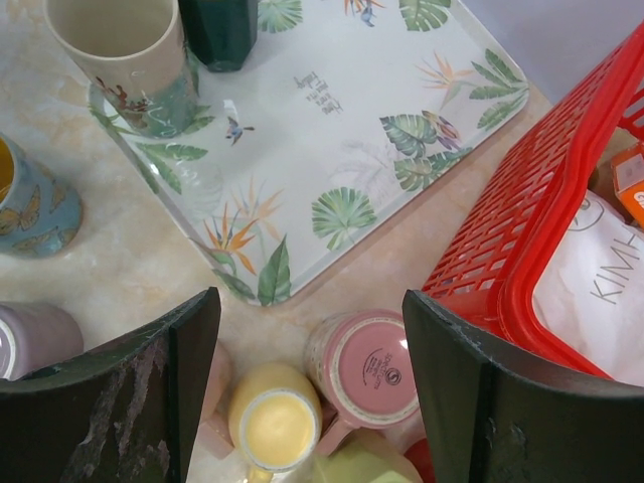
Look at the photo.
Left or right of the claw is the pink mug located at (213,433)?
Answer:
left
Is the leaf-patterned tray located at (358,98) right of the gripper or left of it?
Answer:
right
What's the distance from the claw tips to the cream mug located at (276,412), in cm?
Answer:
16.9 cm
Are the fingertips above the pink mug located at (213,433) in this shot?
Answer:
yes
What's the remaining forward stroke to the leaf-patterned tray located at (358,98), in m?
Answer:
0.343 m
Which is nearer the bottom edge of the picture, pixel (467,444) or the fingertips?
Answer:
pixel (467,444)
